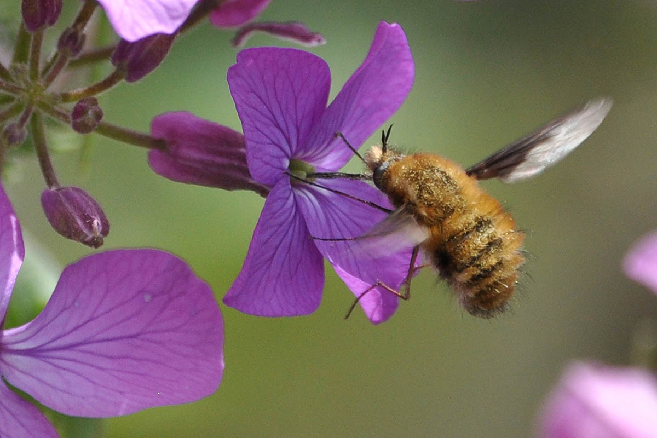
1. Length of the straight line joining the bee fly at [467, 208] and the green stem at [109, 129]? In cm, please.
2.3
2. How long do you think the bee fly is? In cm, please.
2.0
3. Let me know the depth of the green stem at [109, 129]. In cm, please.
8.6
